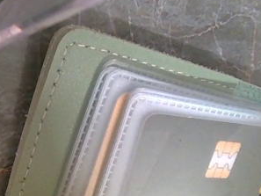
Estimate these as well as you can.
- How far does the spot at pixel (179, 151) lie from the point of view of this shot, in inches?
- 3.8 inches
- How far is the spot at pixel (147, 155) from where the picture was taken, in inches?
- 3.6 inches
- Check whether the spot at pixel (249, 7) lies at a greater depth than the spot at pixel (118, 158). True or false?
- true
- Estimate the distance from the camera to the spot at pixel (88, 19). (Unit: inches)
- 3.2 inches
- Between the spot at pixel (179, 151) and the spot at pixel (118, 158), how far is it, in inches?
- 0.7 inches
- Find the distance between the spot at pixel (11, 118) and the camera. (Unit: inches)
- 3.0 inches
- The spot at pixel (236, 0) is less than 6.7 inches from camera, true? True or false?
- true
